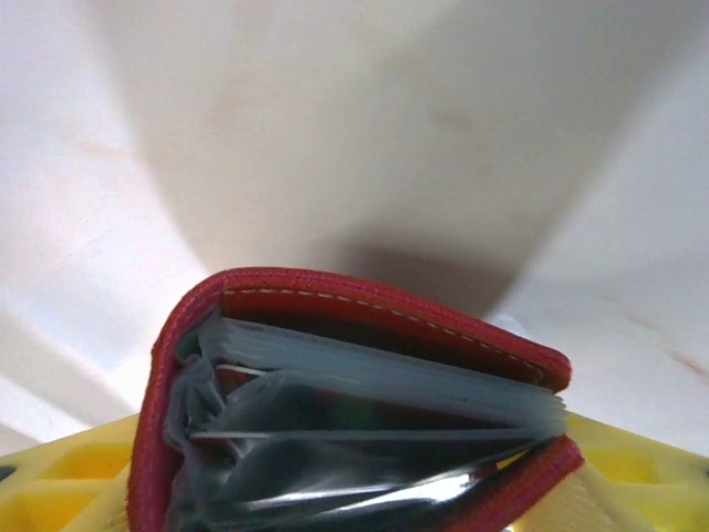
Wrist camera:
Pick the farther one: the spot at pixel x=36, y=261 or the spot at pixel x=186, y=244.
the spot at pixel x=36, y=261
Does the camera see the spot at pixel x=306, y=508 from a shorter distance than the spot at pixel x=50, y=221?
yes
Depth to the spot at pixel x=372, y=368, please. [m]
about 0.064 m
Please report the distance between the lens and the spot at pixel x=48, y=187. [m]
about 0.116 m
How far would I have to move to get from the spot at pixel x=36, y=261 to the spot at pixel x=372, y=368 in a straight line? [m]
about 0.148 m
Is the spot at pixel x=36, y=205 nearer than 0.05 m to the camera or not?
no
